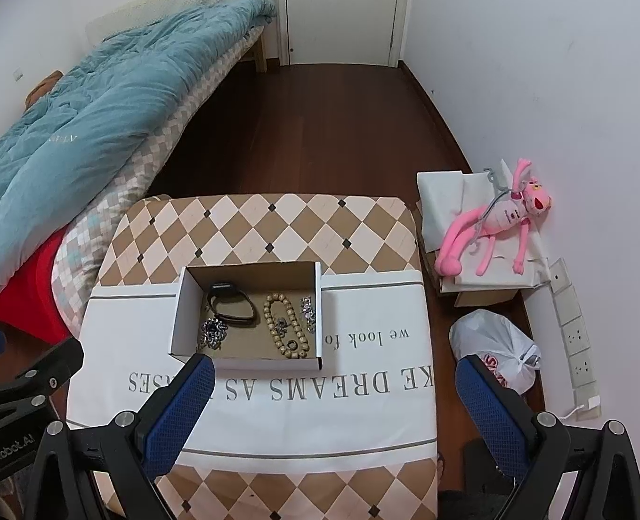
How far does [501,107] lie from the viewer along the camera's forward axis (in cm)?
79.0

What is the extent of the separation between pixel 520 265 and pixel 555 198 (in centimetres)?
22.6

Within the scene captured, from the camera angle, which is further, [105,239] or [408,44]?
[408,44]

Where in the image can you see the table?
(384, 377)

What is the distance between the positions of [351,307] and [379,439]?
0.597 feet

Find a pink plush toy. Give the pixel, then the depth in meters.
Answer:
(492, 222), 0.732 meters

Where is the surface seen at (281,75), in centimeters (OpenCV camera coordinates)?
(-29.5, -136.7, 182.2)

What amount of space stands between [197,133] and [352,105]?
909 millimetres

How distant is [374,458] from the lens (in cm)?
28.6

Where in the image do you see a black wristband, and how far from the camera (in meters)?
(233,307), 0.394 meters

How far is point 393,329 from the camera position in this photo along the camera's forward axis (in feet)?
1.234

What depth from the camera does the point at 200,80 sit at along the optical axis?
86.5 cm

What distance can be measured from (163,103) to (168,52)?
282 millimetres

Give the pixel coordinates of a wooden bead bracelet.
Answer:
(285, 328)

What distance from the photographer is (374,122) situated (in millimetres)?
1433

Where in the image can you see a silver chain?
(212, 333)

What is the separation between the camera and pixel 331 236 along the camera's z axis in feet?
1.506

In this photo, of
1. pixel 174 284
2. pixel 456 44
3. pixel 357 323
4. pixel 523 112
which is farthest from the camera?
pixel 456 44

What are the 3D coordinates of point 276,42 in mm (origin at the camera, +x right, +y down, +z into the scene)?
(-353, -1662, 1739)

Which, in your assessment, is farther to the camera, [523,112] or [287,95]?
[287,95]

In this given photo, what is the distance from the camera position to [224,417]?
315mm

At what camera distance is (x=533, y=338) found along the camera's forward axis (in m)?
0.694

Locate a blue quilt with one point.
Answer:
[78,133]
